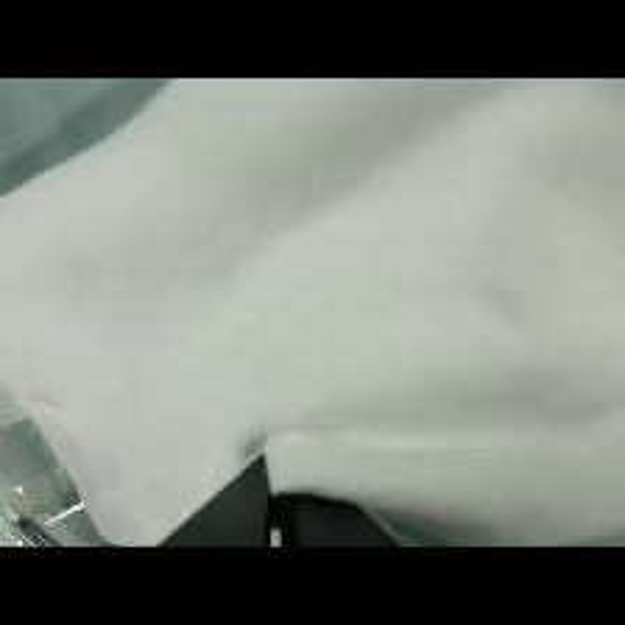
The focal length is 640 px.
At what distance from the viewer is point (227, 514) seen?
145 mm

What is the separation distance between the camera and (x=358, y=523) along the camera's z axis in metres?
0.14
